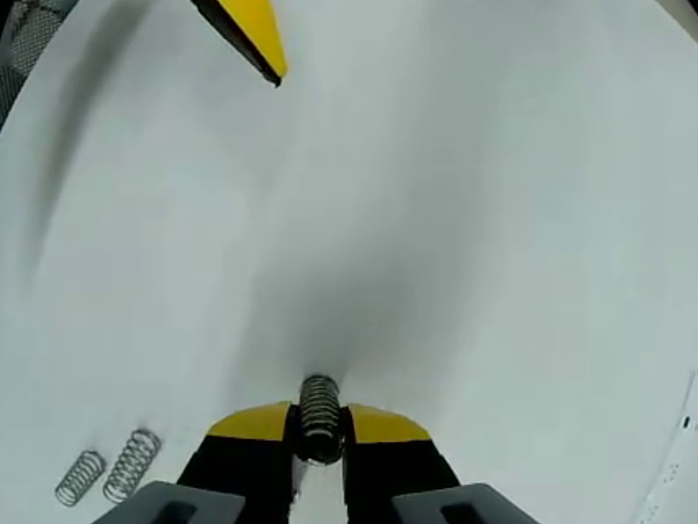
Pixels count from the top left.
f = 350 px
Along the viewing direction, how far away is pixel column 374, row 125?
150 millimeters

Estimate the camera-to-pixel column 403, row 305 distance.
144 millimeters

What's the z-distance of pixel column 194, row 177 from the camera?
141 millimeters

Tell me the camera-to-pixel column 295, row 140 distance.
146 millimeters

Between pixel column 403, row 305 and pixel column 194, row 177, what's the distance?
108 millimeters

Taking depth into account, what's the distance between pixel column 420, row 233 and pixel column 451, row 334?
46 millimeters

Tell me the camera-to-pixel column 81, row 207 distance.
135 millimeters

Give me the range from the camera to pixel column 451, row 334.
144 millimeters

